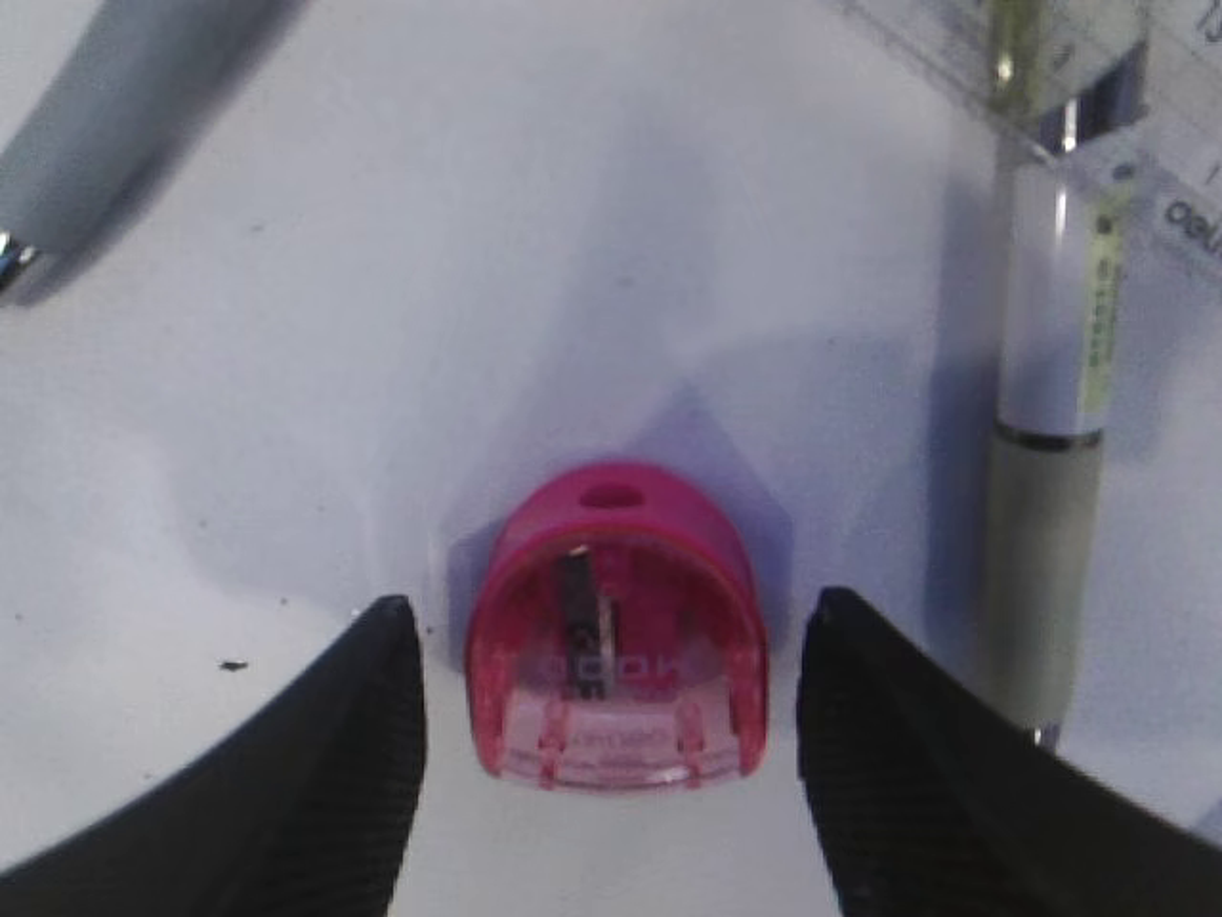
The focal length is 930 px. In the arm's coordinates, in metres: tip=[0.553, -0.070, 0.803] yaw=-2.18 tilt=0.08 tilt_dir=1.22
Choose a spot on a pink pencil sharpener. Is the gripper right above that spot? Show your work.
Pink pencil sharpener: at (617, 644)
Going straight down, the gripper lands at: (605, 618)
Offset right in the image ≈ 0.002 m
Offset up in the image ≈ 0.003 m
Image right, in the arm's axes = (cos(yaw), sin(yaw)) = (cos(-2.18), sin(-2.18)) = (-0.572, -0.820)
Image up, in the arm's axes = (-sin(yaw), cos(yaw)) = (0.820, -0.572)
Move = offset right · image right + offset up · image up = 0.002 · (-0.572, -0.820) + 0.003 · (0.820, -0.572) = (0.001, -0.003) m
Goal = tip + move = (0.553, -0.070) + (0.001, -0.003) = (0.554, -0.073) m
Length of the move = √(0.001² + (-0.003)²) = 0.003 m
Lined up (within 0.02 m)? 0.003 < 0.02, so yes
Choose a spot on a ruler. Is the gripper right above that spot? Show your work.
Ruler: at (940, 37)
Going straight down, the gripper lands at: (605, 618)
Offset right in the image ≈ 0.035 m
Offset up in the image ≈ 0.068 m
Image right, in the arm's axes = (cos(yaw), sin(yaw)) = (cos(-2.18), sin(-2.18)) = (-0.572, -0.820)
Image up, in the arm's axes = (-sin(yaw), cos(yaw)) = (0.820, -0.572)
Move = offset right · image right + offset up · image up = 0.035 · (-0.572, -0.820) + 0.068 · (0.820, -0.572) = (0.036, -0.068) m
Goal = tip + move = (0.553, -0.070) + (0.036, -0.068) = (0.589, -0.138) m
Length of the move = √(0.036² + (-0.068)²) = 0.077 m
Lined up (within 0.02 m)? 0.077 ≥ 0.02, so no
